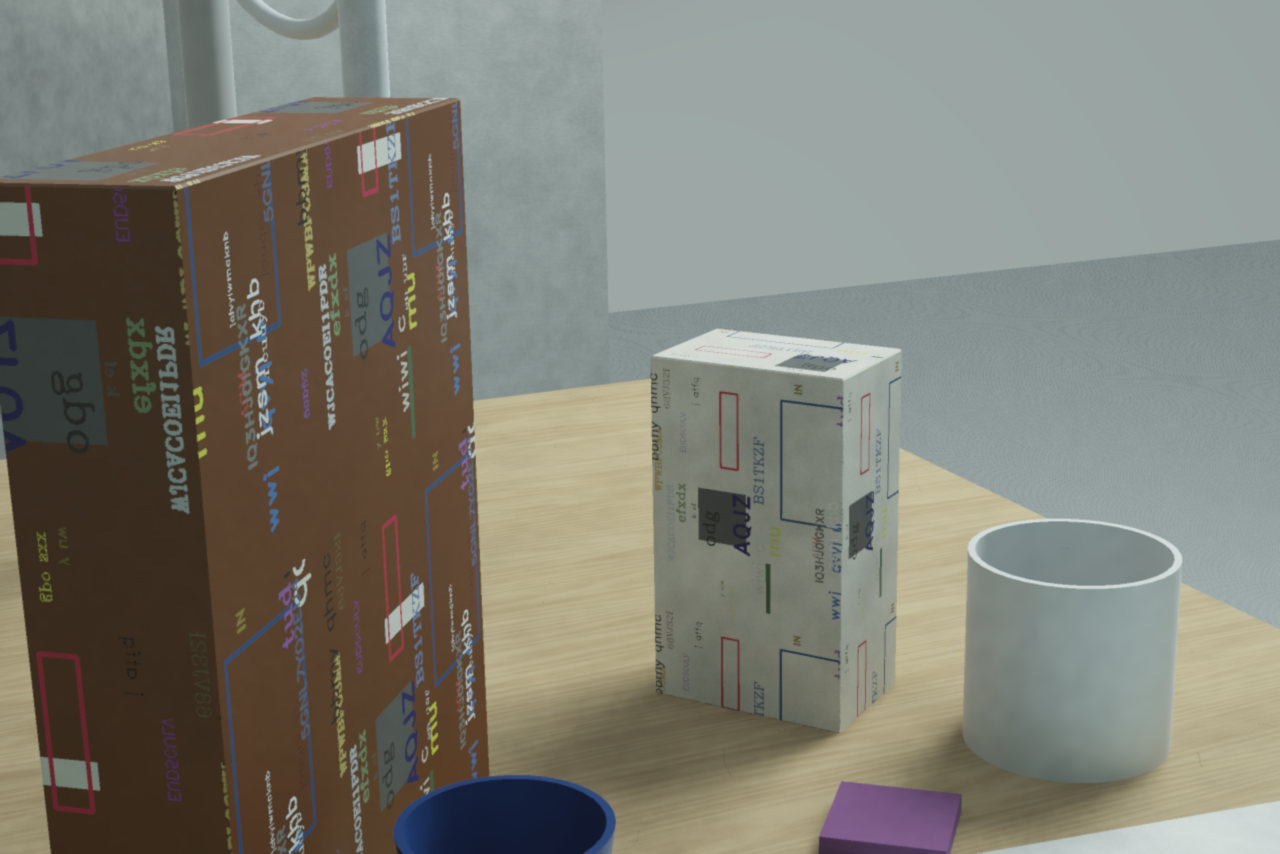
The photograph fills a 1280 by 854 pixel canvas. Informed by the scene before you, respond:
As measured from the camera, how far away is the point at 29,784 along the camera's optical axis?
2.697 ft

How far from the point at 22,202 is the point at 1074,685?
0.485 m

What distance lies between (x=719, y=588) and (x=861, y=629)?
0.067 m

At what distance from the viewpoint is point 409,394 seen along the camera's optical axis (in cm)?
65.2

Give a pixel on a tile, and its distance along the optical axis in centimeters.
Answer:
(890, 821), 75.7 centimeters

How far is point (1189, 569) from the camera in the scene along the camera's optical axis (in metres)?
3.360

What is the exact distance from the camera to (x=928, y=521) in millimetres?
1144

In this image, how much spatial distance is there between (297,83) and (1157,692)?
7.469ft

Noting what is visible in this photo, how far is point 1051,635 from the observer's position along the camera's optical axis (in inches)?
31.13

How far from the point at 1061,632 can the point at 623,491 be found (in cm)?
46.5

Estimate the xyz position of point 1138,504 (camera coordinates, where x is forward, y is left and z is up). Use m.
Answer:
(3.720, -0.979, -0.152)

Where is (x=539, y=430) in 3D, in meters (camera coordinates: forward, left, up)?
(1.355, 0.072, -0.002)

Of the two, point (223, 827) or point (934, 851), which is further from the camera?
point (934, 851)

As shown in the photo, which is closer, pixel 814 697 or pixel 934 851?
pixel 934 851

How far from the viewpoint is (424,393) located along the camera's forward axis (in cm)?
66.6

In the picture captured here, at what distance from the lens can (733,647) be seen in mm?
874

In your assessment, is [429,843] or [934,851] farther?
[934,851]

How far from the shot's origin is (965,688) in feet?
2.762
